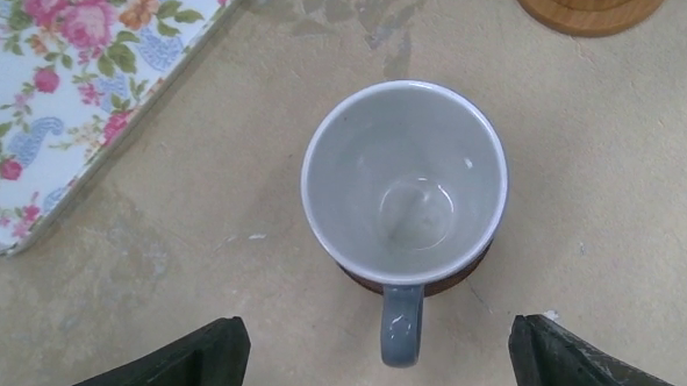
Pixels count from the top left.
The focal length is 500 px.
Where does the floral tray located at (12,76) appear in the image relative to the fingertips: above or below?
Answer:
above
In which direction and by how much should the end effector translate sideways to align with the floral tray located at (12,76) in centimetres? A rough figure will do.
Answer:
left by 22
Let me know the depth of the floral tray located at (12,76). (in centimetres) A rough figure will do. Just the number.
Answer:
28
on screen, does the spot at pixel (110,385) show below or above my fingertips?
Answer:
below
